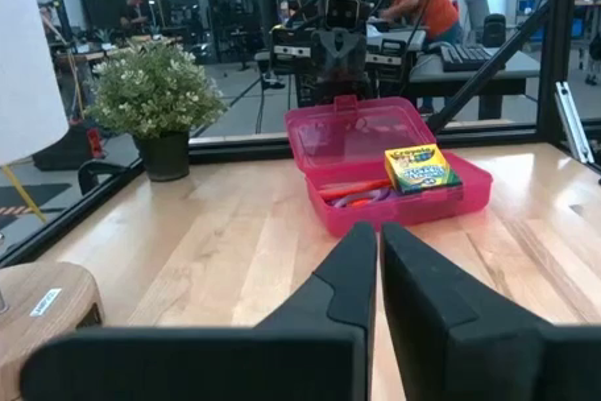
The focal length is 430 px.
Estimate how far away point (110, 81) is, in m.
0.602
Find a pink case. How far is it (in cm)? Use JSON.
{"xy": [343, 132], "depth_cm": 66.8}
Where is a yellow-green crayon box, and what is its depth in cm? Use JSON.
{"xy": [419, 170], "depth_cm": 52.9}
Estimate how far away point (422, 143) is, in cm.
65.9
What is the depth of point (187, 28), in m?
4.567
